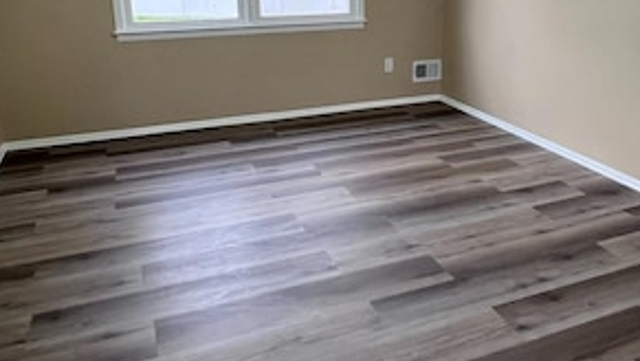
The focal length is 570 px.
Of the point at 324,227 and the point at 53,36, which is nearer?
the point at 324,227

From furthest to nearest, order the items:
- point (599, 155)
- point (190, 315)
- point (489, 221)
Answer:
point (599, 155) → point (489, 221) → point (190, 315)

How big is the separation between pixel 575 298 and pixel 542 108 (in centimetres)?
198

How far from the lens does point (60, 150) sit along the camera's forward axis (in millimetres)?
4169

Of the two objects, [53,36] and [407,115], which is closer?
[53,36]

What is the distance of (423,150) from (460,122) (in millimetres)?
793

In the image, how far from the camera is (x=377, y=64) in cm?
485

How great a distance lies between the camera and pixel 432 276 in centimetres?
250

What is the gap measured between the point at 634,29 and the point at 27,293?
3.30 meters

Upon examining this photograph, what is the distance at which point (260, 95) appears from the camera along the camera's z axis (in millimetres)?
4620

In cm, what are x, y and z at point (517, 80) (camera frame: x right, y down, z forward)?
(151, -76, 411)

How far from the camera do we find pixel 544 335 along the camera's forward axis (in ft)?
6.93

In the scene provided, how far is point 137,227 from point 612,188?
2665 mm

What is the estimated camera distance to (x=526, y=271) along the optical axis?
98.2 inches

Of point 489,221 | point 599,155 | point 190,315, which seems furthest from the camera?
point 599,155

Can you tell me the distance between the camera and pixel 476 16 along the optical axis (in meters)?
4.46

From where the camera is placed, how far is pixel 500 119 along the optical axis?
174 inches

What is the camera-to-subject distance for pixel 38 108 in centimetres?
416

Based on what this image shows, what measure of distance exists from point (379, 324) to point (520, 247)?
0.89m

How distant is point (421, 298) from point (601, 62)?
6.66ft

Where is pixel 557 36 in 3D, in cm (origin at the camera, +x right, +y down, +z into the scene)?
(162, -98, 363)

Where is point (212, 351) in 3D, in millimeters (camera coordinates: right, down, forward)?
(-364, 581, 2149)
